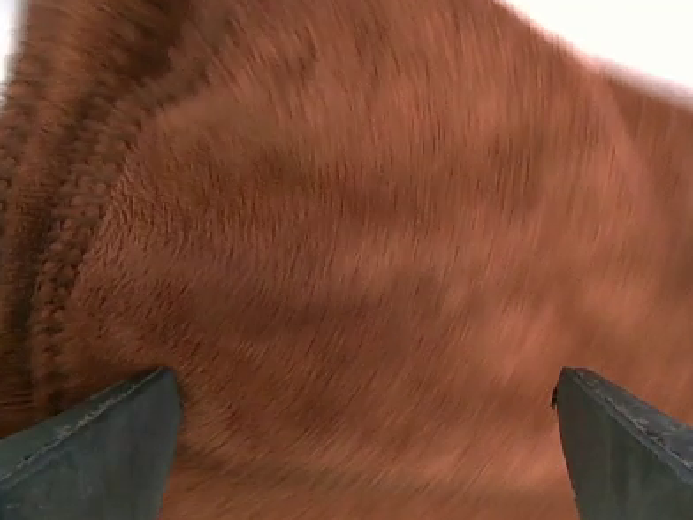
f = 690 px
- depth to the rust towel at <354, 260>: 152 mm
